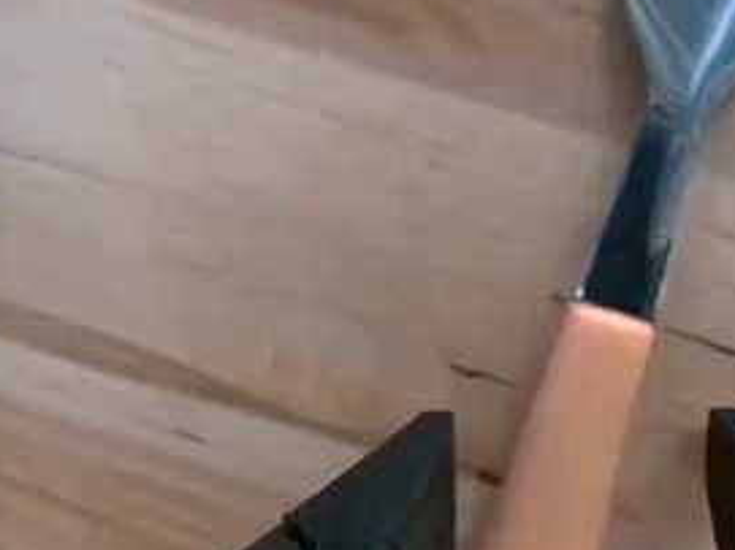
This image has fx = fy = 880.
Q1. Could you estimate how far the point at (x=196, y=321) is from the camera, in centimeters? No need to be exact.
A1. 12cm

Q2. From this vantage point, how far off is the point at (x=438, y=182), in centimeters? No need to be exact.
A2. 11cm

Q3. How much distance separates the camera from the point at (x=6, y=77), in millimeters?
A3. 115mm

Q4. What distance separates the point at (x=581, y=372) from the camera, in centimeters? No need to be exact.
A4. 10cm

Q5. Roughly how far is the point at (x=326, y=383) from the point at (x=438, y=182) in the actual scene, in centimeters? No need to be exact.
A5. 3cm

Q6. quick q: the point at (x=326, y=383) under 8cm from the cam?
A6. No

